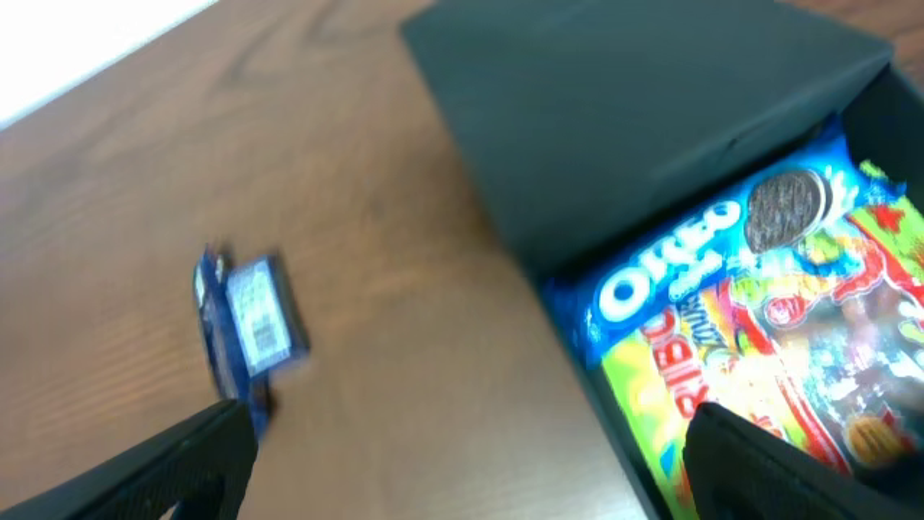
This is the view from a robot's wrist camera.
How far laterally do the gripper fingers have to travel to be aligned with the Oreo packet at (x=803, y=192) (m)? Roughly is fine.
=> Right 0.17 m
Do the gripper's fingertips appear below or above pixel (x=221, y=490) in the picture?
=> Above
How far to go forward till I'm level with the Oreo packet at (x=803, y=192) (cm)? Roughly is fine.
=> Approx. 15 cm
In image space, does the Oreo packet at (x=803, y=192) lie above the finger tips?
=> Yes
